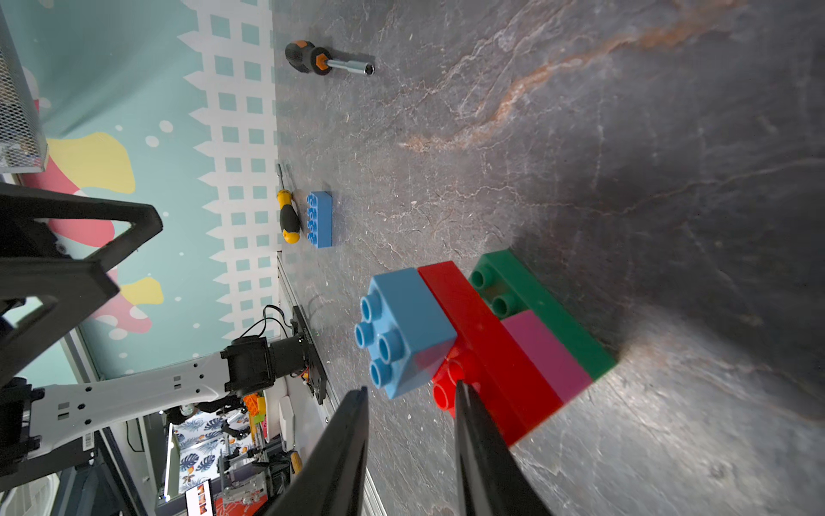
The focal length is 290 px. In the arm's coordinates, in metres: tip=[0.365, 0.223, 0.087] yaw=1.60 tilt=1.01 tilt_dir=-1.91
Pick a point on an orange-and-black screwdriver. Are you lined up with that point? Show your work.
Orange-and-black screwdriver: pixel (310, 58)
Going straight down, the gripper lands at: (446, 396)
Gap right in the image ≈ -0.265 m
Gap up in the image ≈ 0.205 m
Image right, in the arm's axes = (cos(yaw), sin(yaw)) = (cos(1.60), sin(1.60)) = (-0.029, 1.000)
Image up, in the arm's axes = (-sin(yaw), cos(yaw)) = (-1.000, -0.029)
Move = gap right × image right + gap up × image up = -0.265 × (-0.029, 1.000) + 0.205 × (-1.000, -0.029) = (-0.197, -0.271) m
Target = tip + move = (0.365, 0.223) + (-0.197, -0.271) = (0.168, -0.048) m
Length of the move = √((-0.197)² + (-0.271)²) = 0.335 m
Lined up (within 0.02 m)? 0.335 ≥ 0.02, so no
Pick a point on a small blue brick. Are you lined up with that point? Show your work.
Small blue brick: pixel (405, 332)
Going straight down, the gripper lands at: (446, 396)
Gap right in the image ≈ -0.003 m
Gap up in the image ≈ 0.026 m
Image right, in the arm's axes = (cos(yaw), sin(yaw)) = (cos(1.60), sin(1.60)) = (-0.029, 1.000)
Image up, in the arm's axes = (-sin(yaw), cos(yaw)) = (-1.000, -0.029)
Move = gap right × image right + gap up × image up = -0.003 × (-0.029, 1.000) + 0.026 × (-1.000, -0.029) = (-0.026, -0.004) m
Target = tip + move = (0.365, 0.223) + (-0.026, -0.004) = (0.339, 0.219) m
Length of the move = √((-0.026)² + (-0.004)²) = 0.026 m
Lined up (within 0.02 m)? 0.026 ≥ 0.02, so no
